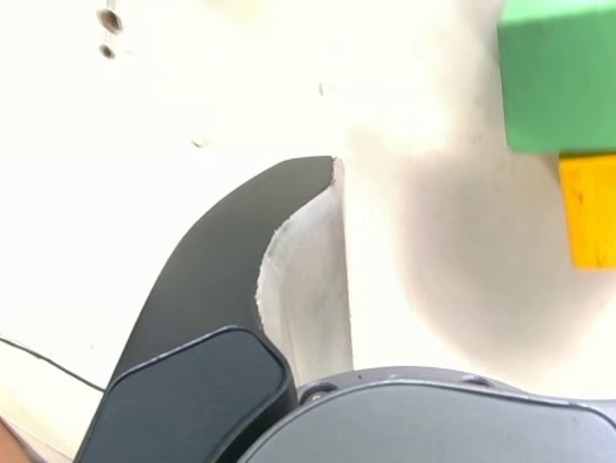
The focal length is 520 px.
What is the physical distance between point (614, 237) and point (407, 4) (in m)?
0.10

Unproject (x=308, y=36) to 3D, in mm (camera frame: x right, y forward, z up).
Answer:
(0, 202, 77)

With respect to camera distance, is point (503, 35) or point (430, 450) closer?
point (430, 450)

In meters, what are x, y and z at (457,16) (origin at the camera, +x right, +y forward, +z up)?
(0.052, 0.174, 0.075)

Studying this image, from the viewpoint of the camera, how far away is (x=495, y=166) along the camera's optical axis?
0.659 feet

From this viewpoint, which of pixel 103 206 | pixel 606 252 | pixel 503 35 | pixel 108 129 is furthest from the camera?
pixel 103 206

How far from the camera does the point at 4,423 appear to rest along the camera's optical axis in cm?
66.2

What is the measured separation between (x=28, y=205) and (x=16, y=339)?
0.20 meters

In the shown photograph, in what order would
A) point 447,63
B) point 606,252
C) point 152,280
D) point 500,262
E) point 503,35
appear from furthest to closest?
point 152,280, point 500,262, point 447,63, point 606,252, point 503,35

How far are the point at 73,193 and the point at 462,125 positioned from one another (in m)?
0.24

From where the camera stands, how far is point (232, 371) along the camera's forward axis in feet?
0.23

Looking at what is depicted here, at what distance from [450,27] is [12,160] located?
0.28m

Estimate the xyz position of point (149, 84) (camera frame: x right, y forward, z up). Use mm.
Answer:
(-75, 249, 70)

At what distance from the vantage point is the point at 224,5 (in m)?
0.21

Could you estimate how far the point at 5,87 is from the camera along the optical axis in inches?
11.53

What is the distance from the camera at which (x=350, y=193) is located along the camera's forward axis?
23.7 centimetres

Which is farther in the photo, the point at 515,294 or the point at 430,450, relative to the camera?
the point at 515,294

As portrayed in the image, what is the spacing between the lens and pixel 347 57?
0.657 feet

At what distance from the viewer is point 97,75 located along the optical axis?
259mm

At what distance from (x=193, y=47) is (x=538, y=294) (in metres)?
0.19

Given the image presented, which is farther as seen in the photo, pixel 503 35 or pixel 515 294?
pixel 515 294

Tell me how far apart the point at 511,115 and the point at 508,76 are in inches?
0.46

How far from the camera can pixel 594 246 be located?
159mm
